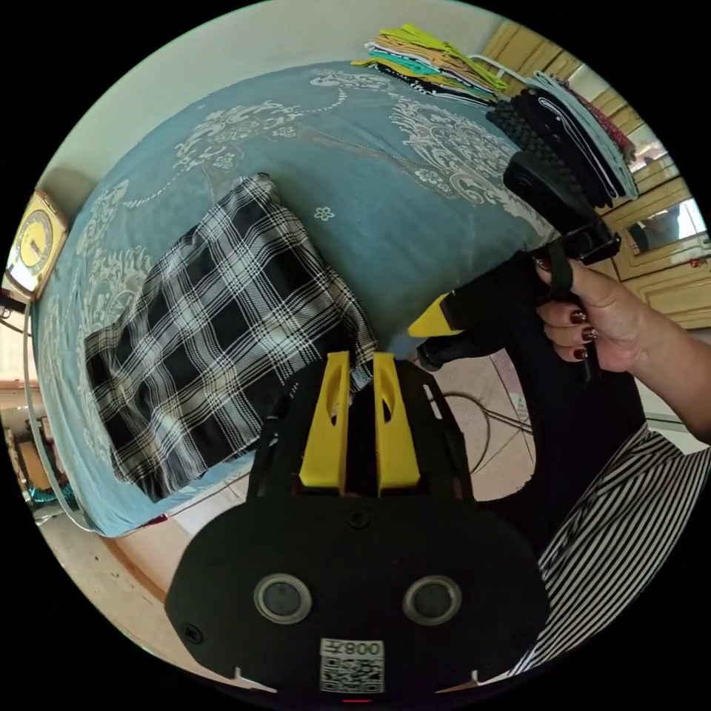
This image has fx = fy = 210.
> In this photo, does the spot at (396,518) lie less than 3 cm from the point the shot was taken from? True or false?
false
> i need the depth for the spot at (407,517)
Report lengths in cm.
4.7 cm
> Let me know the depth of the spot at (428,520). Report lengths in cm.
4.6 cm
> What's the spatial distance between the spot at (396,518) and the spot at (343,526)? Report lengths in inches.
0.6 in
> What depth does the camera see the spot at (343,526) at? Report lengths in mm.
46 mm
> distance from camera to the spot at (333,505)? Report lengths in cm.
5.0 cm
